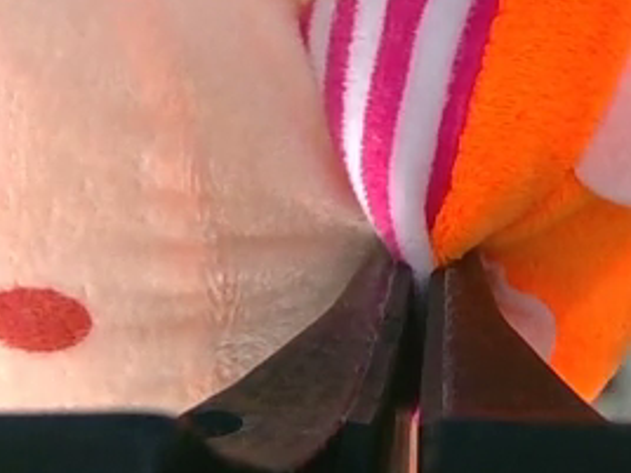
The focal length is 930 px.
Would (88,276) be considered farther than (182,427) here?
Yes

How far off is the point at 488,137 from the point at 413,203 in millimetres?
13

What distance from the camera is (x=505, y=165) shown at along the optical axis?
0.12 meters

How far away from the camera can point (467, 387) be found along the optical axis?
86 mm

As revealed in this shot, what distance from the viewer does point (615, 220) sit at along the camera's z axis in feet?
0.42

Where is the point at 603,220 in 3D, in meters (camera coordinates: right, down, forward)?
(0.041, -0.002, 0.129)

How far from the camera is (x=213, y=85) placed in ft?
0.41

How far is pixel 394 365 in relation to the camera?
9.6 cm

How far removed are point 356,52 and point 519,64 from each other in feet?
0.07

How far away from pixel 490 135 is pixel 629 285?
0.04 metres

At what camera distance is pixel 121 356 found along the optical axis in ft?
0.44

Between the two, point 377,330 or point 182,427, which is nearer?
point 182,427

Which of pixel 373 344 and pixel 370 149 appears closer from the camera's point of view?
pixel 373 344

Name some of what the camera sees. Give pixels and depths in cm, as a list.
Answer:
- fuzzy striped doll [467,67]: 11.8 cm

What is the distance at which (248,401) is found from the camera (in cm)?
8.6

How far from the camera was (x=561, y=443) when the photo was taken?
0.03 metres

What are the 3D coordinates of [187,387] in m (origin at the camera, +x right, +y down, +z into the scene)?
(-0.017, 0.020, 0.134)

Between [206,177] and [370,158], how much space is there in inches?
0.86
